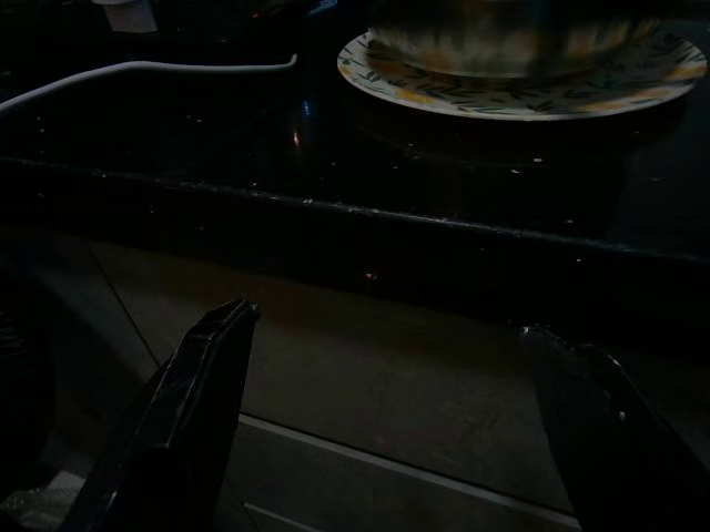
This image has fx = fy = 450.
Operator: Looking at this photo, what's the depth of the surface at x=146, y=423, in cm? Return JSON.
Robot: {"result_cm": 6.6}
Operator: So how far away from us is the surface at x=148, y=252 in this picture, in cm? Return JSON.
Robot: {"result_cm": 24.6}
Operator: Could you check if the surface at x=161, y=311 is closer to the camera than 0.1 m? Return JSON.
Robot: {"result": false}
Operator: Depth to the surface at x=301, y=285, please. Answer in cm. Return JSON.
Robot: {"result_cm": 23.1}
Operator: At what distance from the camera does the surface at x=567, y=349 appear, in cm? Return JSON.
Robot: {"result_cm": 8.9}
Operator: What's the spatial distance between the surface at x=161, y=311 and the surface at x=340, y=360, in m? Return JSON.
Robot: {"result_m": 0.133}
